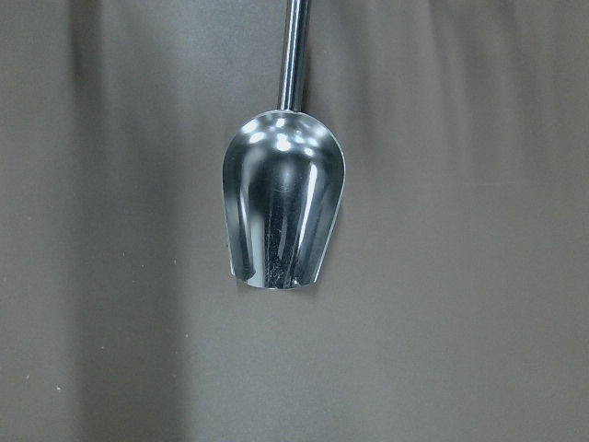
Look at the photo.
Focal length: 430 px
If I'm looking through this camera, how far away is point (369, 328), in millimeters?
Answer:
373
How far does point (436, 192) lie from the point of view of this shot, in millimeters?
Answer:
380
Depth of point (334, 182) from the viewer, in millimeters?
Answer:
337
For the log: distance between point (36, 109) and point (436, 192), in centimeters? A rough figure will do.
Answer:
35
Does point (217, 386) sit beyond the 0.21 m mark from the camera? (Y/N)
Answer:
Y
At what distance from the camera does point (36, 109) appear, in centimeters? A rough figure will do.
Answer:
36
